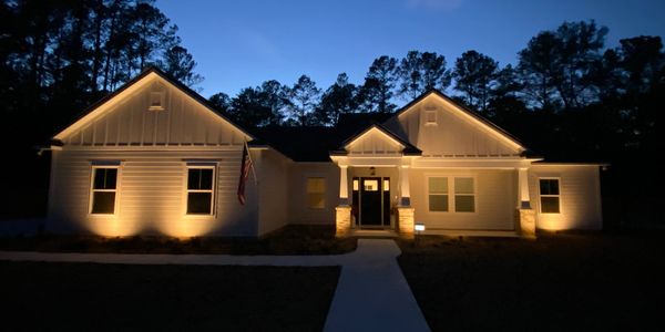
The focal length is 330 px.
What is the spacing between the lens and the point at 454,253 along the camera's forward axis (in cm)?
1002

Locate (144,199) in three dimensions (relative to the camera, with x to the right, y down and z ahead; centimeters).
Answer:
(-676, 122, 1190)

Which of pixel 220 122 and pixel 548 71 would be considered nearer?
pixel 220 122

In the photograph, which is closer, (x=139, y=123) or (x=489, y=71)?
(x=139, y=123)

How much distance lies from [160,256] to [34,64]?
26.9 meters

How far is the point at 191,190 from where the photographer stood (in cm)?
1185

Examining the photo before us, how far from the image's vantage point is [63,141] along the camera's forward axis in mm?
12242

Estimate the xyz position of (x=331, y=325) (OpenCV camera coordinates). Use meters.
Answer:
(-0.01, 2.20, 4.54)

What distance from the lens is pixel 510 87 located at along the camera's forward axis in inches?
1473

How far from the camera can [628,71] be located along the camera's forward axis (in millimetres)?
32750

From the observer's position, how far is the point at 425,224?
589 inches

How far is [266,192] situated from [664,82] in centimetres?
3515

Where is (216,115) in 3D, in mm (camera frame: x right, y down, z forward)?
(-4167, -1814, 11891)

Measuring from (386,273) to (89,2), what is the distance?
3545cm

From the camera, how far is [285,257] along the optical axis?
30.6 ft

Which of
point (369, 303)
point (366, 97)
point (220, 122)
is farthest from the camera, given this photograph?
point (366, 97)

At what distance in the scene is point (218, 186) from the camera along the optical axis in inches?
463

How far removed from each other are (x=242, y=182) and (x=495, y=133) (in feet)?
33.4

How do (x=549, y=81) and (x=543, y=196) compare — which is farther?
(x=549, y=81)

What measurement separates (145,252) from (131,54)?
97.0 ft

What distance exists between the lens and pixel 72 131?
1220 cm

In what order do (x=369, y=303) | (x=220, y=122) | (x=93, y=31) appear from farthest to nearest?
(x=93, y=31)
(x=220, y=122)
(x=369, y=303)

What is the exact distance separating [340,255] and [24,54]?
101 ft
